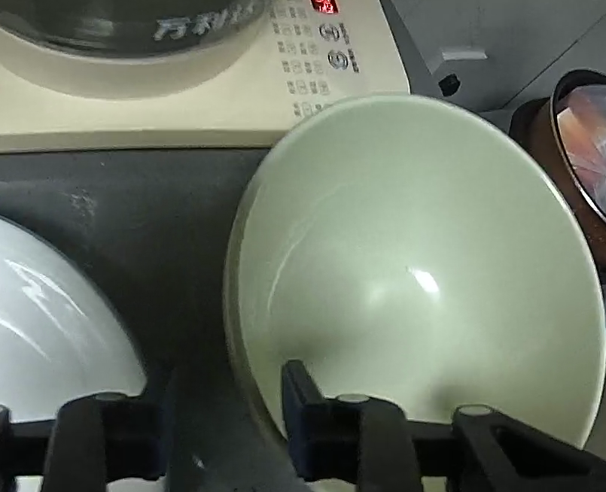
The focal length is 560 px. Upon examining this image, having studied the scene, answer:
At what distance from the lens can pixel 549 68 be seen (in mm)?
805

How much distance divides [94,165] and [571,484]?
0.210 meters

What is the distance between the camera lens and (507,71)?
0.771 m

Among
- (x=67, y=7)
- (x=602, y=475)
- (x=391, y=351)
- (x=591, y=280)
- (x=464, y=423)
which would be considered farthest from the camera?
(x=391, y=351)

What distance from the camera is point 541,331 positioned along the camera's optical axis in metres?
0.212

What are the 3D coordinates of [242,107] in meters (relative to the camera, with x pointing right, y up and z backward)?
(-0.025, 0.058, -0.227)

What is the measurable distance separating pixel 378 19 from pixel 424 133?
104 mm

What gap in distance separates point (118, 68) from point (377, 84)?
0.124 m

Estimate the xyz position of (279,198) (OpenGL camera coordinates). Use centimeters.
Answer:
(-0.7, 1.5, -18.1)

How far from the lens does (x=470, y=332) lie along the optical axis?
23.0 cm

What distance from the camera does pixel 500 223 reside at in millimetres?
220

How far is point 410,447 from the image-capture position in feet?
0.281

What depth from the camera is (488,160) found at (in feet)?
0.691

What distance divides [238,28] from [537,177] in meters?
0.130

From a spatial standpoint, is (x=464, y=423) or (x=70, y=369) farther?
(x=70, y=369)

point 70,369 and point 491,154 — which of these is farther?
point 491,154

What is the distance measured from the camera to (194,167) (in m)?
0.238

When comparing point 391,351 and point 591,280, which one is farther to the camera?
point 391,351

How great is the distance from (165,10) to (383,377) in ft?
0.535

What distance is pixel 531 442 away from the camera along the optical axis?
0.088 metres

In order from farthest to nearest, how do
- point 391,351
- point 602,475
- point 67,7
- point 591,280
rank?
point 391,351 → point 591,280 → point 67,7 → point 602,475

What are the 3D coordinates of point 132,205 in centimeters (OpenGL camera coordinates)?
(-7.0, 1.7, -22.3)

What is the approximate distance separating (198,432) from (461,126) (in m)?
0.153
